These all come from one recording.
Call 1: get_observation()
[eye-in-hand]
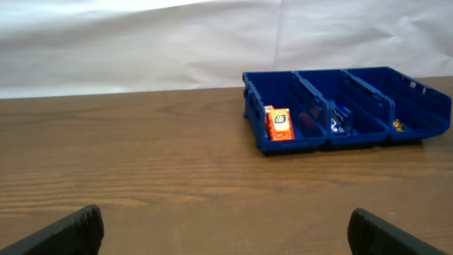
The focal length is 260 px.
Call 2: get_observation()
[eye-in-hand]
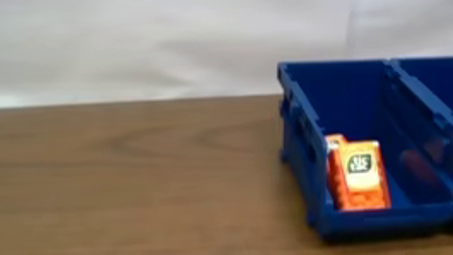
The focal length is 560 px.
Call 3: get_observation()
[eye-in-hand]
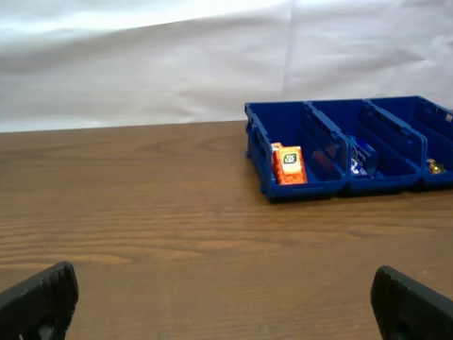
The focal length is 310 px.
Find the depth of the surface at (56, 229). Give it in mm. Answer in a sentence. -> Seen from the camera, the surface at (56, 229) lies at a depth of 352 millimetres.
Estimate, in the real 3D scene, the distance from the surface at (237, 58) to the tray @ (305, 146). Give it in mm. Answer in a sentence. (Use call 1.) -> Measured in 3D, the distance from the surface at (237, 58) to the tray @ (305, 146) is 290 millimetres.
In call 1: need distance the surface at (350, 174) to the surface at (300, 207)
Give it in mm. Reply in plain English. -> Straight-line distance, the surface at (350, 174) to the surface at (300, 207): 104 millimetres.
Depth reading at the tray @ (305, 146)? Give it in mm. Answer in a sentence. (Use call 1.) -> The distance between the lens and the tray @ (305, 146) is 387 millimetres.
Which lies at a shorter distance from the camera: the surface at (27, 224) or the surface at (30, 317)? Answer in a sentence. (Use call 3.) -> Between the surface at (27, 224) and the surface at (30, 317), the one more in the foreground is the surface at (30, 317).
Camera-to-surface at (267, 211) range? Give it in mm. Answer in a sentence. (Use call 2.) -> In camera coordinates, the surface at (267, 211) has a depth of 428 millimetres.
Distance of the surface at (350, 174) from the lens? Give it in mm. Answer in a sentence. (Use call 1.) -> The camera is separated from the surface at (350, 174) by 364 millimetres.
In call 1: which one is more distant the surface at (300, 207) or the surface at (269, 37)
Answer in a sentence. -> Of the surface at (300, 207) and the surface at (269, 37), the camera is farther from the surface at (269, 37).
